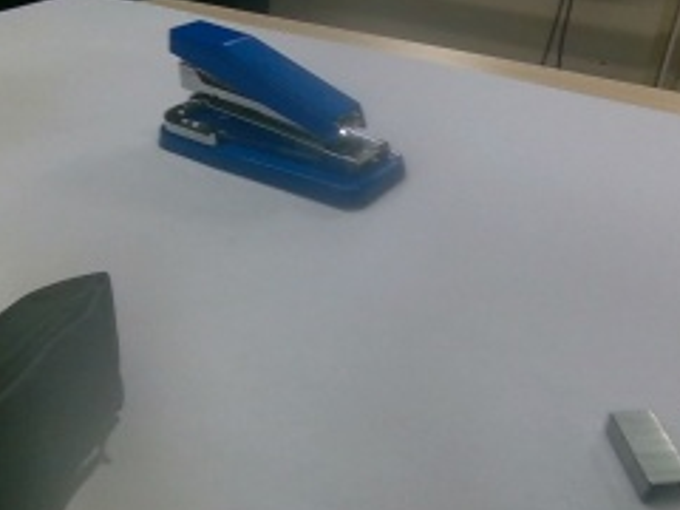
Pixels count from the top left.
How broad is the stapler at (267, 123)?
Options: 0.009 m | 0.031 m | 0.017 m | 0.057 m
0.057 m
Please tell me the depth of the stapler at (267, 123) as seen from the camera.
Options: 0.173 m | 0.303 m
0.303 m
